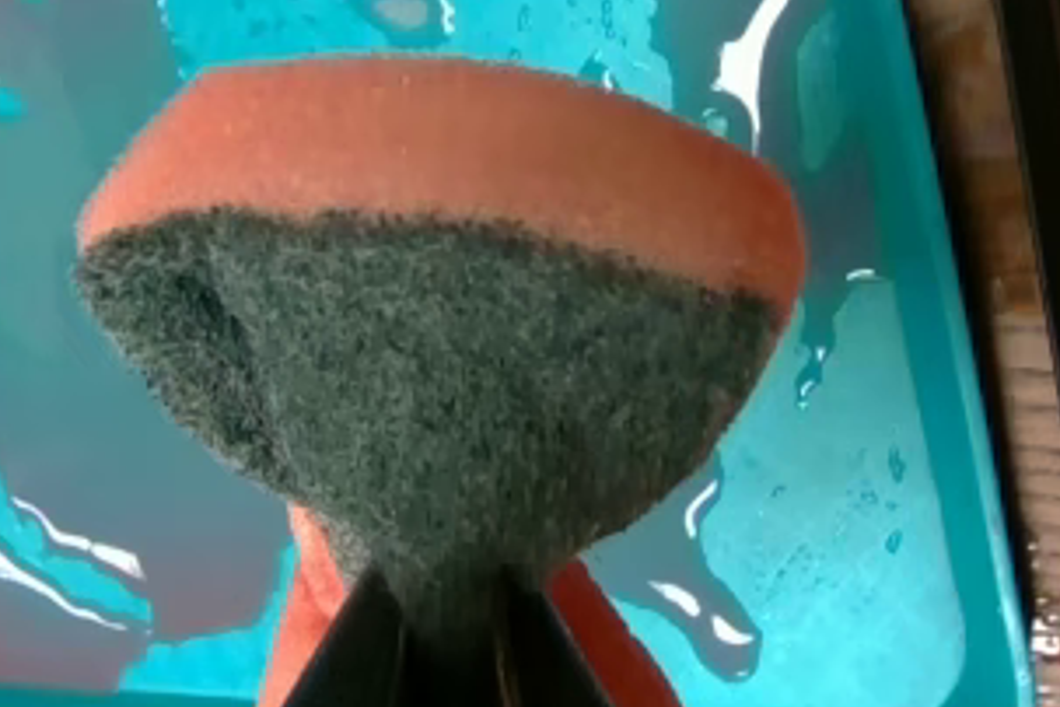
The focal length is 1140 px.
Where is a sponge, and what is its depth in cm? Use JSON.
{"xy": [442, 271], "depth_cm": 8.2}
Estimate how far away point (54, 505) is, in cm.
37.8
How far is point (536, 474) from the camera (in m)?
0.086
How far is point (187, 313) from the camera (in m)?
0.089
